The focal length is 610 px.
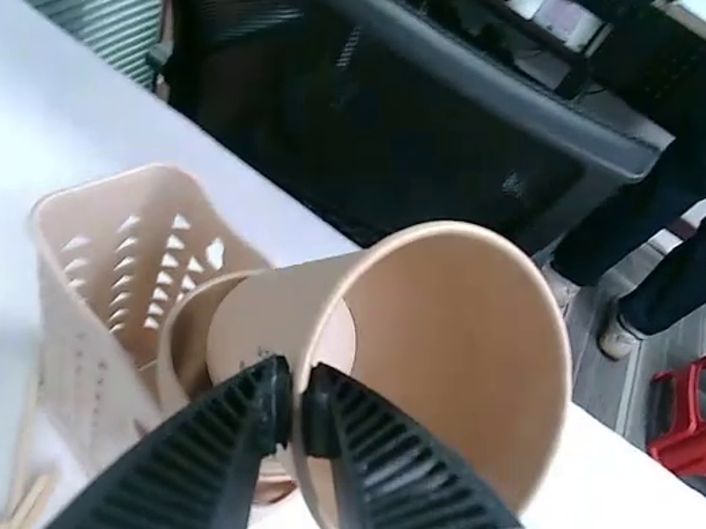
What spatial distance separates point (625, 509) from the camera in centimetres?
43.7

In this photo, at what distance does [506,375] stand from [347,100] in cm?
41.0

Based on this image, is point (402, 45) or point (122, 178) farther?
point (402, 45)

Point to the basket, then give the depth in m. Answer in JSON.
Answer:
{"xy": [96, 251], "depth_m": 0.276}

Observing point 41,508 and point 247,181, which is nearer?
point 41,508

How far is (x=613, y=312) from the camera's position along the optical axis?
1682 mm

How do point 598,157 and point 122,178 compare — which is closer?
point 122,178

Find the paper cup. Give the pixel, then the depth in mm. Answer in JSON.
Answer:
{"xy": [459, 354], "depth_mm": 198}

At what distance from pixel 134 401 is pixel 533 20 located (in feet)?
3.74

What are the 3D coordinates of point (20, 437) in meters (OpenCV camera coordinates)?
(-0.182, 0.095, 0.327)

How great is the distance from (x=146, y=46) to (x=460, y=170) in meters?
0.84

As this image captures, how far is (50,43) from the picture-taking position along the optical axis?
20.81 inches

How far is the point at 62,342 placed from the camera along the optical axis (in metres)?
0.26

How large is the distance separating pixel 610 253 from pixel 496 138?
1229 millimetres

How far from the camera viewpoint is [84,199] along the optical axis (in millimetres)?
248

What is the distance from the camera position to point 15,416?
1.098 feet

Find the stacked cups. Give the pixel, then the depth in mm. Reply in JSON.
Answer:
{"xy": [186, 333], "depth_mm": 221}

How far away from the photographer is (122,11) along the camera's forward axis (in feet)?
3.43

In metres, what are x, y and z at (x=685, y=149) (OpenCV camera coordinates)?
(0.722, -0.250, 1.358)

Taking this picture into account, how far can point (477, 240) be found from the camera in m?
0.16
